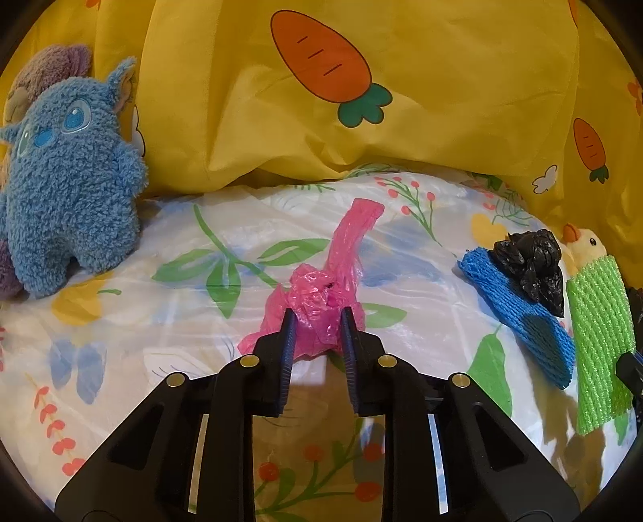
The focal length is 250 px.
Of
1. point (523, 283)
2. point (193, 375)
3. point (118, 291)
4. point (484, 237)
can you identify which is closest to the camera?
point (193, 375)

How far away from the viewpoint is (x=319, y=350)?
0.130 m

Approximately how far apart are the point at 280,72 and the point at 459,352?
0.293 meters

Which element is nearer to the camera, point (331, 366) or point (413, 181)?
point (331, 366)

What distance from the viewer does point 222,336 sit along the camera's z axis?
0.141 metres

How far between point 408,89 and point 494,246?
19.6 centimetres

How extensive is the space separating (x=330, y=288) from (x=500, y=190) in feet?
1.177

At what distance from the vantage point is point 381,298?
177mm

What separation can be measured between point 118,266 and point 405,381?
8.91 inches

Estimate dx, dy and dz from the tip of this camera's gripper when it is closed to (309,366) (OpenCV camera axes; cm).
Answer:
(-0.5, 3.1, 0.5)

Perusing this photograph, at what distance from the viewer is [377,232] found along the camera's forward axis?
0.224 meters

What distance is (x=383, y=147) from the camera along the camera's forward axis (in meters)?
0.263

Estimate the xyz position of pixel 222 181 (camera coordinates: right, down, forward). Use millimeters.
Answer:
(-88, -69, 206)

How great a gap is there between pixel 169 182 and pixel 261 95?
0.400 ft

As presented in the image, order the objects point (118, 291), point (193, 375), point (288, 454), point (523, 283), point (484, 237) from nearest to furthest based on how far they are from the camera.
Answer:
point (288, 454)
point (193, 375)
point (118, 291)
point (523, 283)
point (484, 237)

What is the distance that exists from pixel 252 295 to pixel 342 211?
0.118 m

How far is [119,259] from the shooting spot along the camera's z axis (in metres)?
0.165

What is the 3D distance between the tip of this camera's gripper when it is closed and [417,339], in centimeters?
7.6

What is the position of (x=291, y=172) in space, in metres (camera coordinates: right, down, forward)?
(-0.028, -0.085, 0.238)

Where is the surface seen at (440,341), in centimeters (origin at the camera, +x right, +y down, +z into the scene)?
(8.8, 6.1, 15.3)

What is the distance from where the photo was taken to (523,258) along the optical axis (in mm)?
178

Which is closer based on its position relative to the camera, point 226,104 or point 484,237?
point 226,104

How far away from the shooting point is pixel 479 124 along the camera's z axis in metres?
0.200

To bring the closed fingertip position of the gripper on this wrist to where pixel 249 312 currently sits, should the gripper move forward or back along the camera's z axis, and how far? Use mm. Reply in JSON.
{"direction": "forward", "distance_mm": 25}

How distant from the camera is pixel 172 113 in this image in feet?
0.472

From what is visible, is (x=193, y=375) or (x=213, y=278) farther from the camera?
(x=213, y=278)

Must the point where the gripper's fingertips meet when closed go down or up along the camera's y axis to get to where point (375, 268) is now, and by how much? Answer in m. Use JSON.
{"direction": "up", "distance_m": 0.025}
